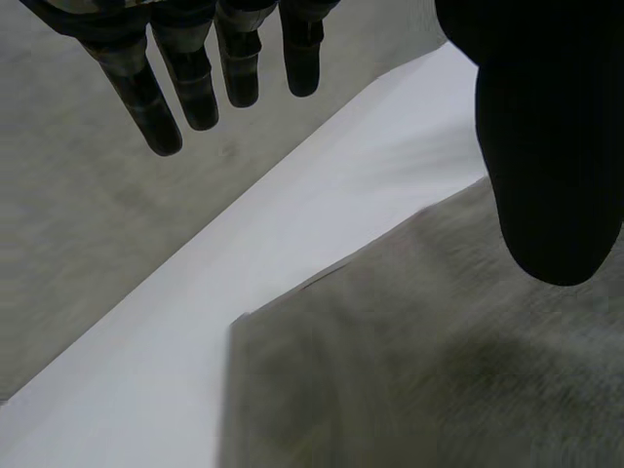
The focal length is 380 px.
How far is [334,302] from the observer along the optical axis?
247 millimetres

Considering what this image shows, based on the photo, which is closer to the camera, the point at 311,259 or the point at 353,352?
the point at 353,352

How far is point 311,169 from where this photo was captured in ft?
1.778

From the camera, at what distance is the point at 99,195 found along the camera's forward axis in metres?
0.536

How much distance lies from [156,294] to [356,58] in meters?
0.672

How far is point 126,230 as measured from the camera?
21.94 inches

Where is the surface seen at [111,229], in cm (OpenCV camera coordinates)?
(-28.8, -1.1, 54.5)

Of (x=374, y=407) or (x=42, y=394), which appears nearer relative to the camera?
(x=374, y=407)

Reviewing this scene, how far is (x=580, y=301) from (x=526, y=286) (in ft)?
0.079

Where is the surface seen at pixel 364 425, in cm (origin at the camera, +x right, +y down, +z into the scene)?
(2.2, 8.2, 16.5)

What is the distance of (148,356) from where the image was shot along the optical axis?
1.091 feet

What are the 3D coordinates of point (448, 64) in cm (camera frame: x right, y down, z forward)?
(21.6, -27.5, 60.5)

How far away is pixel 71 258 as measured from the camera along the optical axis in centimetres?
51.5

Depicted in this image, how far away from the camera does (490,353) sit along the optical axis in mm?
160

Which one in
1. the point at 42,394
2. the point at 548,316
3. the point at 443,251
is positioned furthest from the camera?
the point at 42,394

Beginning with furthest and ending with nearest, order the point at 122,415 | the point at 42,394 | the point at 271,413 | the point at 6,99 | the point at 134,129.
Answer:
the point at 134,129, the point at 6,99, the point at 42,394, the point at 122,415, the point at 271,413

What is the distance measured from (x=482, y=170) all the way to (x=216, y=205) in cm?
46.2

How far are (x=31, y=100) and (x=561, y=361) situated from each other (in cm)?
61.3

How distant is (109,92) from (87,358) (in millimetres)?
366

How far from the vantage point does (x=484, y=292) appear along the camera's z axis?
0.187m

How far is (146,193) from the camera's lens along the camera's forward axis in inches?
22.64

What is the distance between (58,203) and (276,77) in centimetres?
43.1

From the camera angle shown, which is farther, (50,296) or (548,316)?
(50,296)
